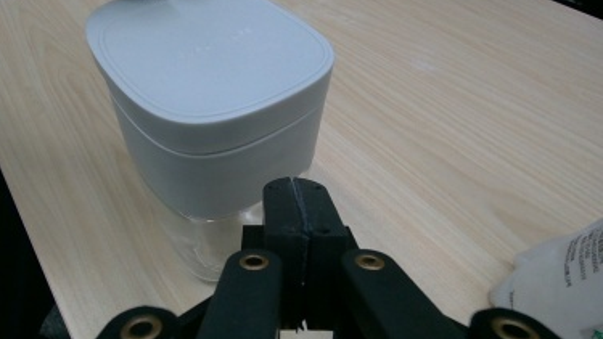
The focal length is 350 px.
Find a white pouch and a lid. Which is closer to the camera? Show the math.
White pouch: pixel (552, 288), depth ≈ 14.4 cm
Lid: pixel (206, 53), depth ≈ 11.6 cm
Depths: 11.6 < 14.4
Answer: lid
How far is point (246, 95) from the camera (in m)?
0.104
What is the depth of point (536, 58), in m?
0.342
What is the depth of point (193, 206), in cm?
12.9
